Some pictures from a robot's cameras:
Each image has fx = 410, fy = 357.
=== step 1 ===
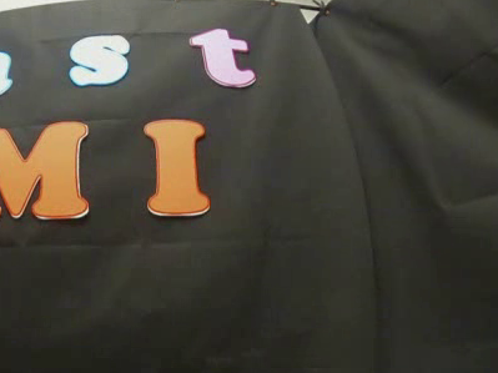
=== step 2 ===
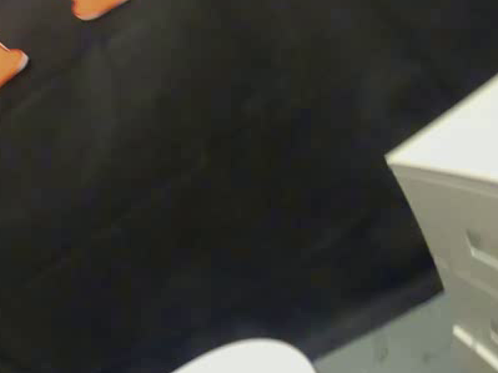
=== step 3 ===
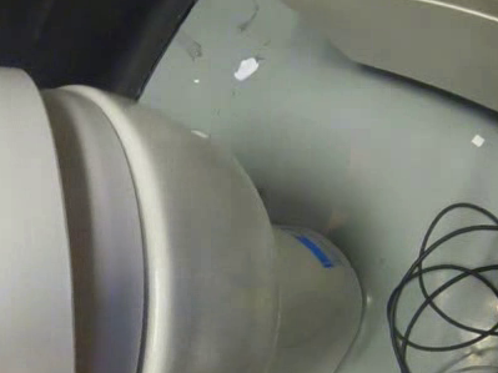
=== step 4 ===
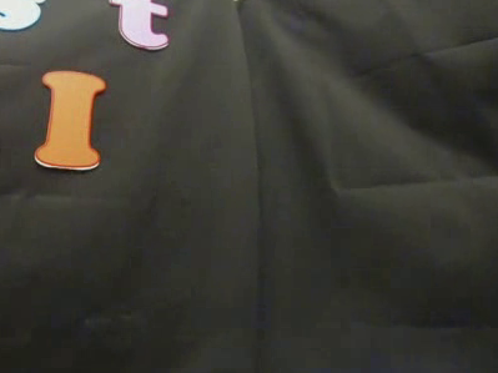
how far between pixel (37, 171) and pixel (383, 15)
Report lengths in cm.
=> Straight line: 126 cm.
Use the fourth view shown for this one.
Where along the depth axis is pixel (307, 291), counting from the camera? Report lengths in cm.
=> Approximately 116 cm.
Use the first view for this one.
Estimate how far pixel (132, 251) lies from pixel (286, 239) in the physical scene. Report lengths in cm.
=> Roughly 45 cm.
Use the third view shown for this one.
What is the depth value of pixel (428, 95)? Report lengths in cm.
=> I'd say 61 cm.
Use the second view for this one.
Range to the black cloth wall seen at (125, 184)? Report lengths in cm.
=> Roughly 102 cm.
